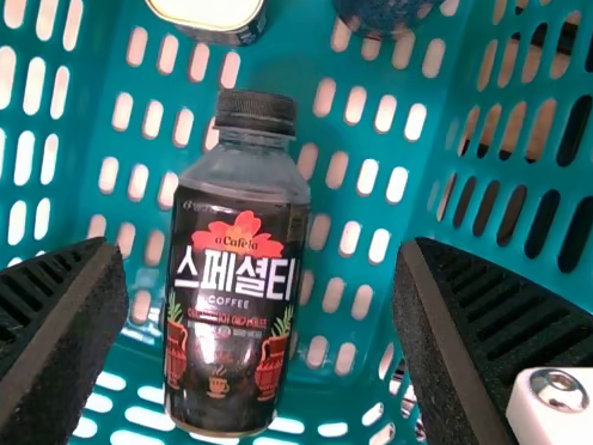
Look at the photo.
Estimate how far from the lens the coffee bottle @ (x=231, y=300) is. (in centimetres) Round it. 21 centimetres
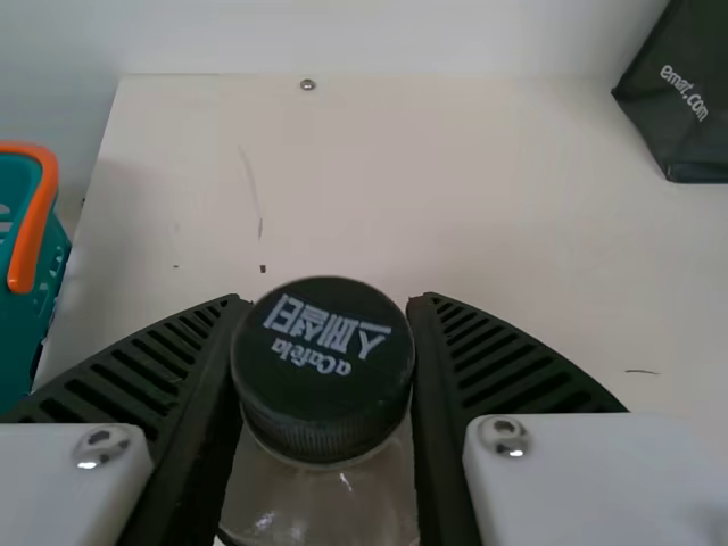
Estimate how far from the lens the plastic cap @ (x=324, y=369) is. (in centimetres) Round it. 9 centimetres
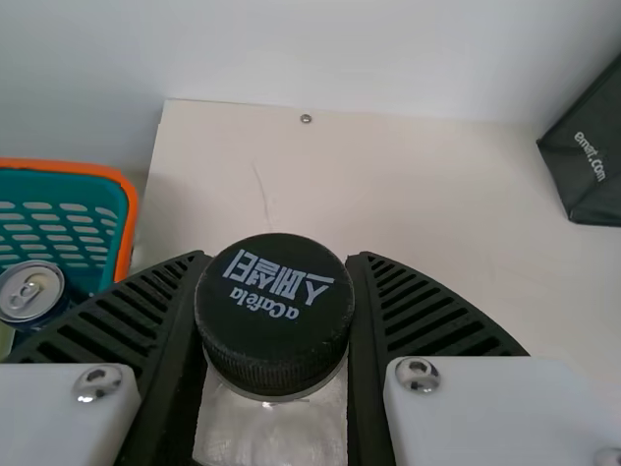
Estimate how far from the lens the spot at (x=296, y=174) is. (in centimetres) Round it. 42 centimetres
